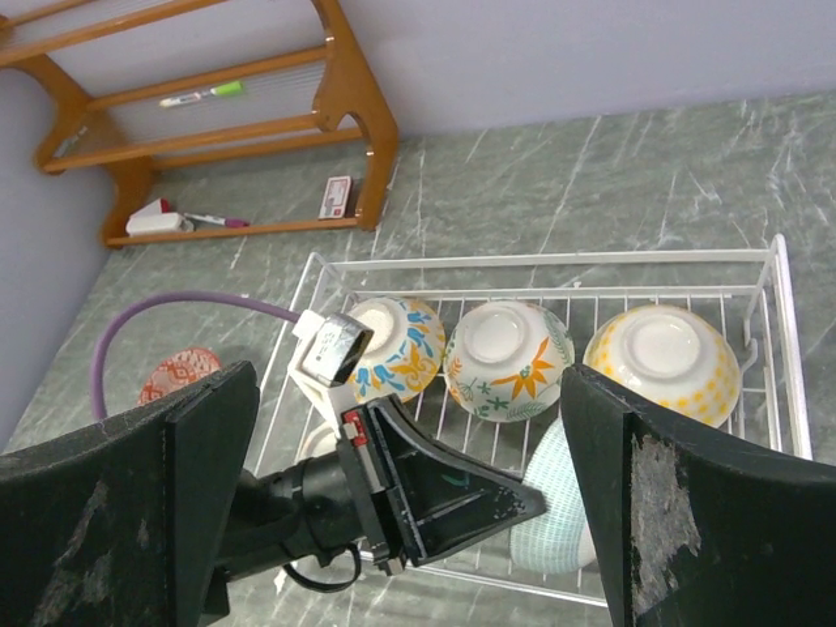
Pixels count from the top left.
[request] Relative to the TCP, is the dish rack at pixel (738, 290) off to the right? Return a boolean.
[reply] True
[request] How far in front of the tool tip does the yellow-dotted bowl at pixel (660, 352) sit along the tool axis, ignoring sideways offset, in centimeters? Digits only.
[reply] 13.9
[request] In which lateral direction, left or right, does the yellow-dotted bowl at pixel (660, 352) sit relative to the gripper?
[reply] right
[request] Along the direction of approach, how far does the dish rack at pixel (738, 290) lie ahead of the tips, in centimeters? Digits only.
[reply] 23.5
